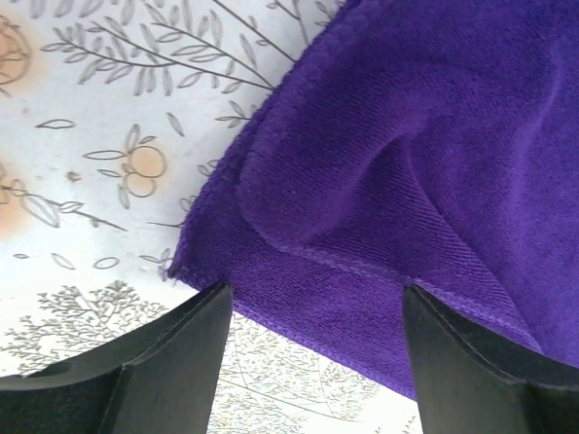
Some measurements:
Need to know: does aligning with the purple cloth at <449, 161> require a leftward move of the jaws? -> No
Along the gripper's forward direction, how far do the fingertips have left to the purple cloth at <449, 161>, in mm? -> 30 mm
